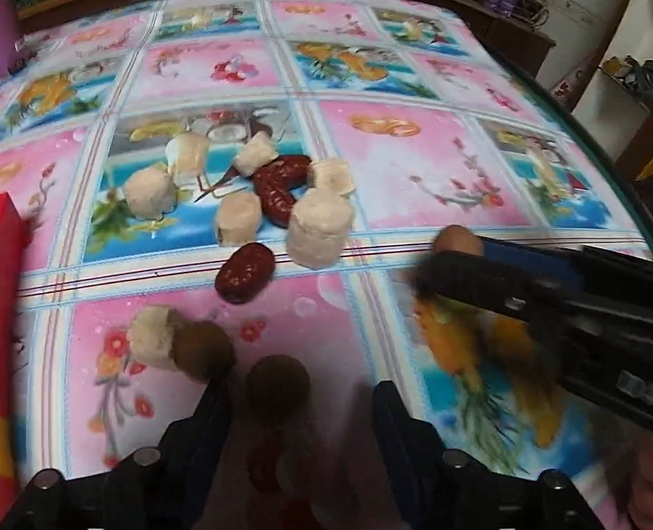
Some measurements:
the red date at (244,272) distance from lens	13.5 cm.
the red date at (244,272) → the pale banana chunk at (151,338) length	4.4 cm.
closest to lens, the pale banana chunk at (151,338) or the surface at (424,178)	The pale banana chunk at (151,338).
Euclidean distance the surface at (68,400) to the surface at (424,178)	22.2 cm.
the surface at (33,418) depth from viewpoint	9.4 cm.
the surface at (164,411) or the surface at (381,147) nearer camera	The surface at (164,411).
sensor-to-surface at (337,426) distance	11.9 cm.
